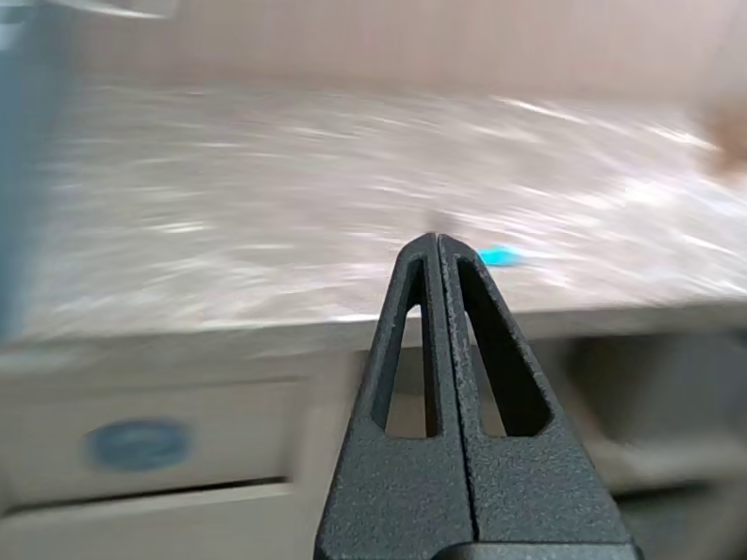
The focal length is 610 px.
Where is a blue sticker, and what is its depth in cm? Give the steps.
Location: (134, 443)
Opposite edges: (87, 448), (189, 442)
Apparent size = √((189 - 87)² + (448 - 442)²) = 102 px
True size ≈ 9.8 cm
Depth = focal length · true size / apparent size = 610 · 9.8 / 102 = 58.6 cm
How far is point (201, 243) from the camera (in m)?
0.568
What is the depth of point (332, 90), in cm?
91.7
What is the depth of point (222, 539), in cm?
75.9
